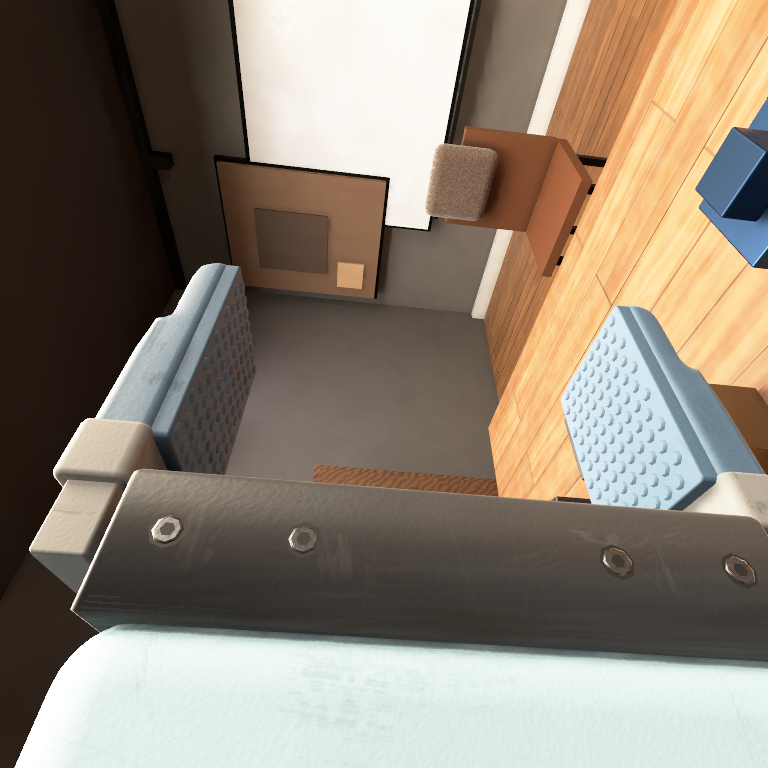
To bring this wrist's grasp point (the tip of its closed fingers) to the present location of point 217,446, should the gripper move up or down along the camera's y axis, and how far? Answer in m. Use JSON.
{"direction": "down", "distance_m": 0.027}

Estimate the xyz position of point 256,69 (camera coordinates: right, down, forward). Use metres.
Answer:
(-0.918, -2.264, 3.325)

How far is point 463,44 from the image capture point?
10.487ft

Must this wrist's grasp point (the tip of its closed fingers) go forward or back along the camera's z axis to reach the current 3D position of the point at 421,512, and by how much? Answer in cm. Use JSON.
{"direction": "back", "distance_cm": 6.4}

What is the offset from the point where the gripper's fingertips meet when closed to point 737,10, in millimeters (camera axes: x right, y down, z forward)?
(544, -573, 593)

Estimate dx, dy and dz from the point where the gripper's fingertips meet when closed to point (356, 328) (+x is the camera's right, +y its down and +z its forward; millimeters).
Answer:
(-292, -556, 4600)

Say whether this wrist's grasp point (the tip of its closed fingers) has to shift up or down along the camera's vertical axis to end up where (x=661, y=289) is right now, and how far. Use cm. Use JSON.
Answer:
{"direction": "up", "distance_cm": 16.1}

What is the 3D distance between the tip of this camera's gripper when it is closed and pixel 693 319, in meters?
0.807

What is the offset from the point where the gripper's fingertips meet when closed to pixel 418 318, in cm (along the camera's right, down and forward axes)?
(35.9, -68.9, 481.2)

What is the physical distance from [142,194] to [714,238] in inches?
173.28

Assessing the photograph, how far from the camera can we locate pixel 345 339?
181.17 inches

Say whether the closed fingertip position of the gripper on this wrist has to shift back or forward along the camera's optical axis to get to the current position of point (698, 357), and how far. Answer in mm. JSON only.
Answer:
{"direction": "forward", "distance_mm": 609}

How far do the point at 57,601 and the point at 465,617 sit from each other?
359.4 cm

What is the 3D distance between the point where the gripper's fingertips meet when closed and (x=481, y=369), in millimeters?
4482

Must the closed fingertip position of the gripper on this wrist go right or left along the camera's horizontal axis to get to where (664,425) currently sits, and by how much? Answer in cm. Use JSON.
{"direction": "right", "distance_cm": 4.8}

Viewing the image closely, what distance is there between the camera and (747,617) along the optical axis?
0.061 m

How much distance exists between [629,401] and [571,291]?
122.0 centimetres

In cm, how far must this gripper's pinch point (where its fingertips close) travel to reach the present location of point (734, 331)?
74.0

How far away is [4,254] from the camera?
2.543 m

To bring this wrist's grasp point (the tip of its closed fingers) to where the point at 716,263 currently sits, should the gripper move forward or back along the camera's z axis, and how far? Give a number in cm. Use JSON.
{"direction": "forward", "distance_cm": 58.9}
